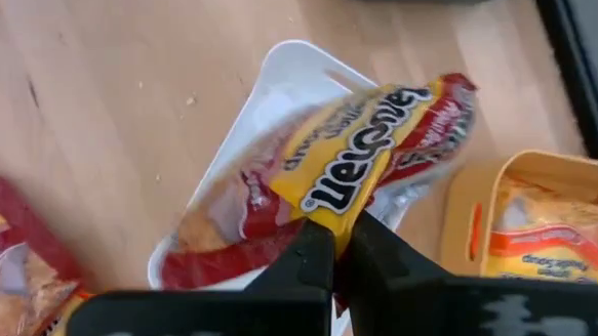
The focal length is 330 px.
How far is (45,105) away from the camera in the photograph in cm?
28.3

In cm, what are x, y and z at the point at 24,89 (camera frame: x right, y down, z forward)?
(-23.3, -6.7, 28.1)

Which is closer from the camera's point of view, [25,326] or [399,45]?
[25,326]

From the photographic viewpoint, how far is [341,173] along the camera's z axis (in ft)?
0.326

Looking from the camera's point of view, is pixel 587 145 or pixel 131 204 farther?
pixel 587 145

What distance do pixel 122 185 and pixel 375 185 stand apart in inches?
10.30

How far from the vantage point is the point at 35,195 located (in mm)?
281

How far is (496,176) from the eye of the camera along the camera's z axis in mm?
255

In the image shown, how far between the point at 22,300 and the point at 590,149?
53.4cm

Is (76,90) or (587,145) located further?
(587,145)

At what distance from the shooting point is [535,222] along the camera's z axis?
0.295 m

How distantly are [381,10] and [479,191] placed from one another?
0.636ft

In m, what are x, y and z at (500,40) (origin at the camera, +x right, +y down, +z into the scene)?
(0.209, -0.133, 0.340)

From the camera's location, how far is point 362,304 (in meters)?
0.076

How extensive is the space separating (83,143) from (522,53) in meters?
0.437

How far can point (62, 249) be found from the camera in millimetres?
256

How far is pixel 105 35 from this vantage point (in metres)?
0.290
